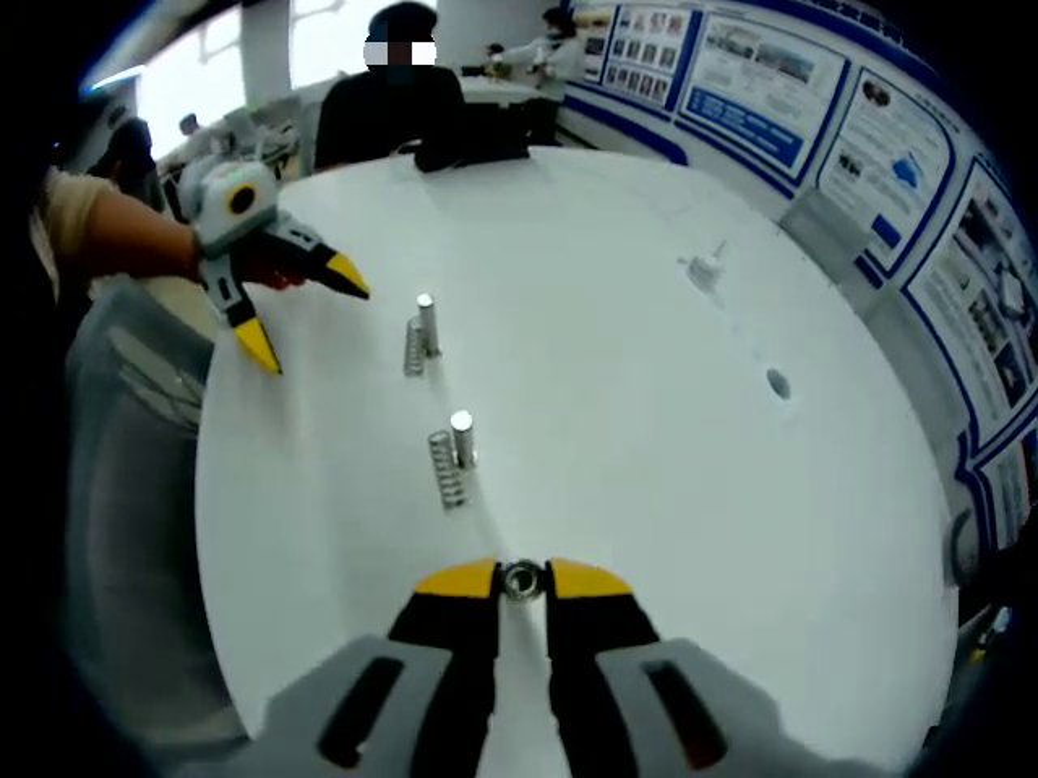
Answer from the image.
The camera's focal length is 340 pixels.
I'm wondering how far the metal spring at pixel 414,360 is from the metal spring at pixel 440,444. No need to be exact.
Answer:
around 8 cm
